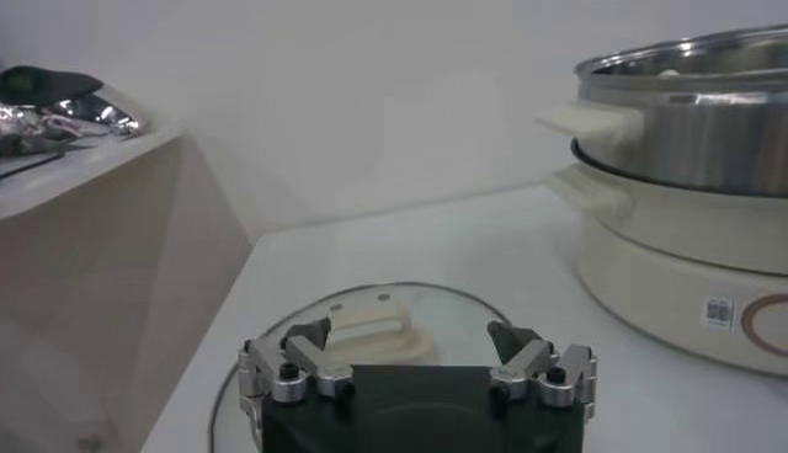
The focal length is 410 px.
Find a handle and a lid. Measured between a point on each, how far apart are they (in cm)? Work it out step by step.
Handle: at (603, 124), depth: about 28.8 cm
Lid: at (400, 323), depth: about 34.6 cm
Difference across the image: about 21.2 cm
Depth difference = 34.6 - 28.8 = 5.8 cm
Distance = sqrt(difference across the image^2 + depth difference^2) = sqrt(21.2^2 + 5.8^2) = 22.0 cm
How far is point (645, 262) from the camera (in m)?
0.322
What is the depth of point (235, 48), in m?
0.586
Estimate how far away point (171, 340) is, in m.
0.782
